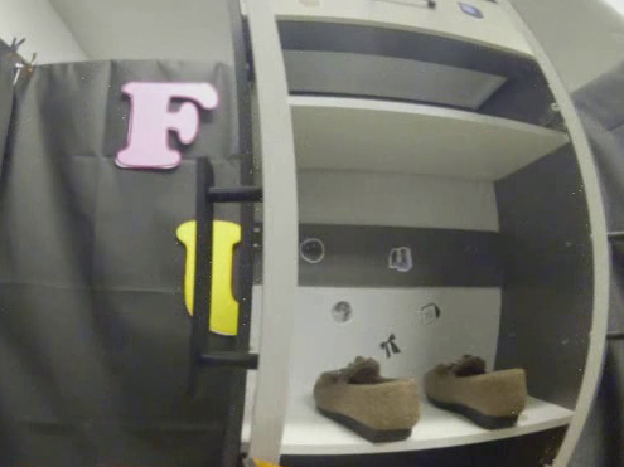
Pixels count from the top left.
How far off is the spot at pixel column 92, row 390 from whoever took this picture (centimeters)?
around 80.4 cm
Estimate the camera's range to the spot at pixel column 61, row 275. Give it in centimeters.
around 83.0 cm
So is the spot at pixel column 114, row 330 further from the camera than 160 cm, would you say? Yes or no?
no
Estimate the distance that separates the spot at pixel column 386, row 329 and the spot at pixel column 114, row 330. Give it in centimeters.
around 62.5 cm
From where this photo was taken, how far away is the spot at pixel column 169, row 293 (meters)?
around 0.901 m
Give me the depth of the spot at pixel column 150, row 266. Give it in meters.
around 0.900 m
